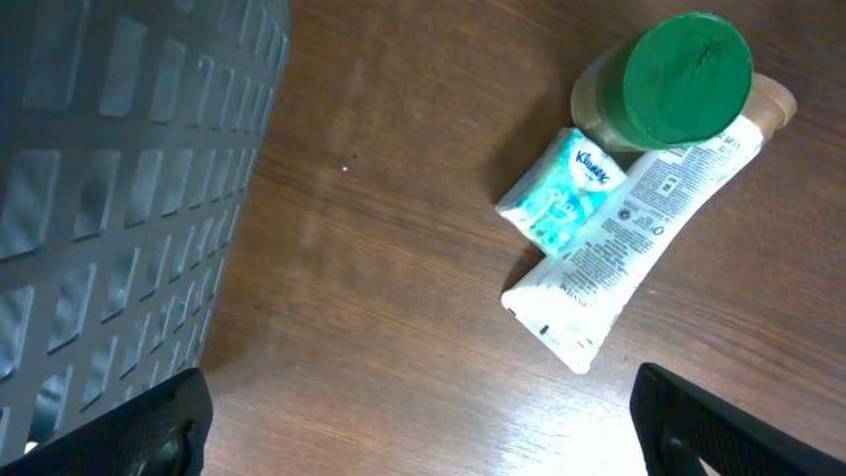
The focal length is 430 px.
The horizontal offset in the image from the tool tip to the green lid is 130 mm to the right.
Aligning the claw with the grey basket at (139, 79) in the gripper frame takes 80 mm to the left and 60 mm up.
Along where the gripper points, the separation between its tips and the green lid is 159 mm.
The remaining forward travel before the fingers are even with the grey basket is 57 mm.
